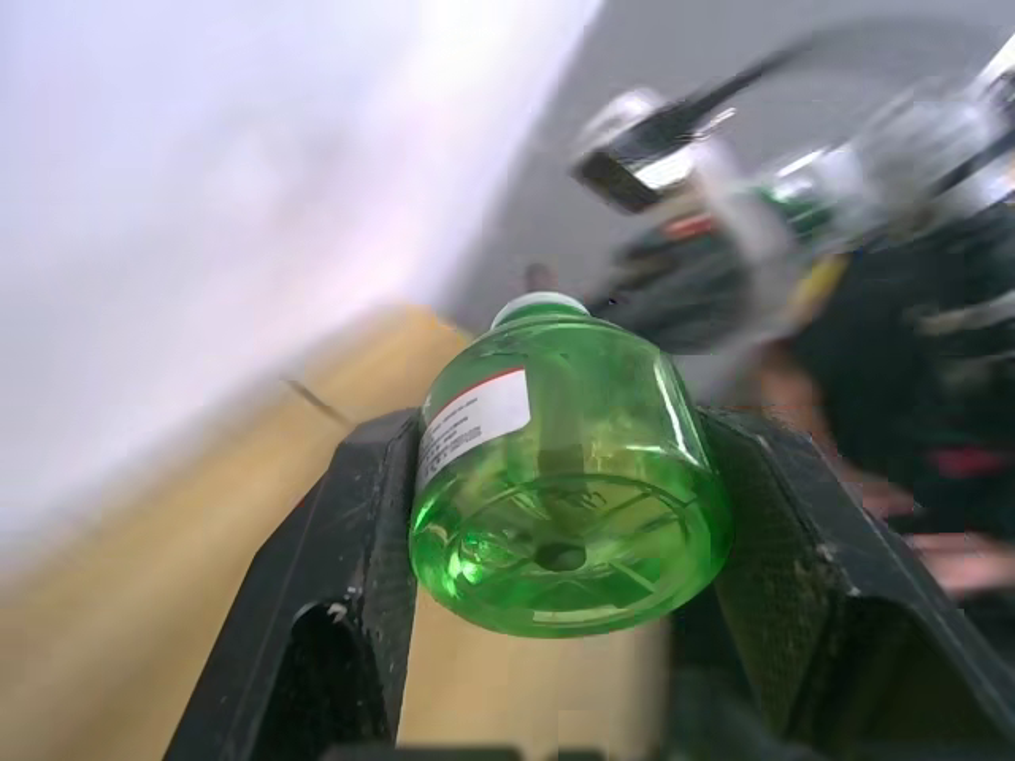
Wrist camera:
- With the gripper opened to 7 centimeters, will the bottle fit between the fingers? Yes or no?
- yes
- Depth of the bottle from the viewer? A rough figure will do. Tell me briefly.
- Roughly 7 centimeters.
